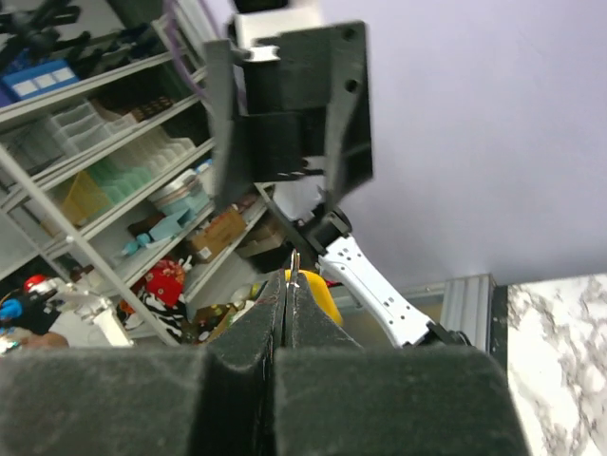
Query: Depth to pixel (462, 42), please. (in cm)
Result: 55.2 centimeters
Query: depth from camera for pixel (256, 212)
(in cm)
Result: 286.2 centimeters
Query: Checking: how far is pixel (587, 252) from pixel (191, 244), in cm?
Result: 205.2 centimeters
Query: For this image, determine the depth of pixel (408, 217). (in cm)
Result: 77.2 centimeters
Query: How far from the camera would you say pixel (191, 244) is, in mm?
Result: 2321 millimeters
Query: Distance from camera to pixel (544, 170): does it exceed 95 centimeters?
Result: No
